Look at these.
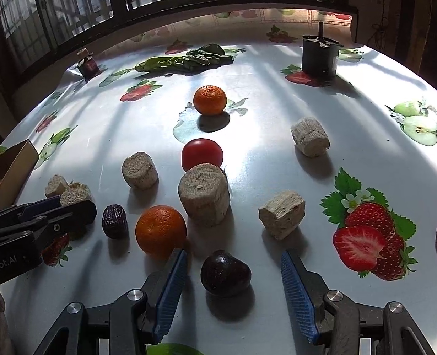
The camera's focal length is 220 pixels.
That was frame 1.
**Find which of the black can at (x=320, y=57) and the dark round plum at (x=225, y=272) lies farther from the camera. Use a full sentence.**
Of the black can at (x=320, y=57) and the dark round plum at (x=225, y=272), the one farther from the camera is the black can.

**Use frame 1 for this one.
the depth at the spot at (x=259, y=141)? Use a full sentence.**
By my estimate, the spot at (x=259, y=141) is 7.6in from the camera.

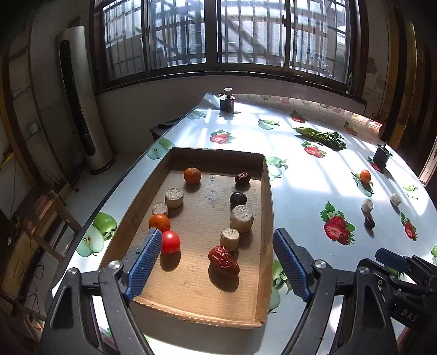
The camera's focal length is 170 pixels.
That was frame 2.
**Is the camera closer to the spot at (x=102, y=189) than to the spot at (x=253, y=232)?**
No.

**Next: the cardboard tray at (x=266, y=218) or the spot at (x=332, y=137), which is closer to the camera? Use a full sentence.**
Between the cardboard tray at (x=266, y=218) and the spot at (x=332, y=137), the one that comes first in depth is the cardboard tray at (x=266, y=218).

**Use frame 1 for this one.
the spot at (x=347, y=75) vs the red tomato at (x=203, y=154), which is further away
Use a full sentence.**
Of the pair the spot at (x=347, y=75) and the red tomato at (x=203, y=154), the one farther out is the spot at (x=347, y=75).

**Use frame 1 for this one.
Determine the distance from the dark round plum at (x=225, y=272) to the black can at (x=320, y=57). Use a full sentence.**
The straight-line distance between the dark round plum at (x=225, y=272) and the black can at (x=320, y=57) is 12.1in.

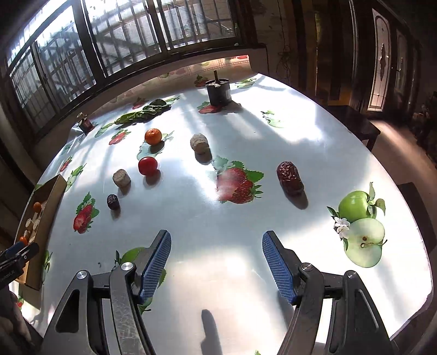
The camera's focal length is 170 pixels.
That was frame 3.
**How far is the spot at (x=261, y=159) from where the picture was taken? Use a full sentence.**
The depth of the spot at (x=261, y=159) is 9.1in.

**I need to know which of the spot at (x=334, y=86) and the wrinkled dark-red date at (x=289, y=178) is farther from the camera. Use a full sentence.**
Of the spot at (x=334, y=86) and the wrinkled dark-red date at (x=289, y=178), the one farther from the camera is the spot at (x=334, y=86).

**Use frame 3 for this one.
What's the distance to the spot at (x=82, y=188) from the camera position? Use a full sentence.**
From where the picture was taken, the spot at (x=82, y=188) is about 11.0in away.

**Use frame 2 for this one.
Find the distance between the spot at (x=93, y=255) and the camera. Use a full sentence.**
The spot at (x=93, y=255) is at a depth of 7.5in.

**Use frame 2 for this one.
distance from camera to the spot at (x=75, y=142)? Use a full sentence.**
The camera sees the spot at (x=75, y=142) at a depth of 51.9in.

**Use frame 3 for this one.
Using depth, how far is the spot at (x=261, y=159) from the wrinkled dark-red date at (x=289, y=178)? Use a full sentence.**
The estimated distance from the wrinkled dark-red date at (x=289, y=178) to the spot at (x=261, y=159) is 2.7in.

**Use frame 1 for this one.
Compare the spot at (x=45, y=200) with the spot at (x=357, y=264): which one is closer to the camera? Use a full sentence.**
Measured from the camera, the closer of the spot at (x=45, y=200) and the spot at (x=357, y=264) is the spot at (x=357, y=264).

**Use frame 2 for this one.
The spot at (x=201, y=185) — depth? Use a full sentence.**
The z-distance from the camera to the spot at (x=201, y=185) is 12.2in.

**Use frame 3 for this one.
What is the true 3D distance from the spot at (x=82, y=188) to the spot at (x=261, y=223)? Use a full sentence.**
Measured point to point, the spot at (x=82, y=188) and the spot at (x=261, y=223) are 14.1in apart.

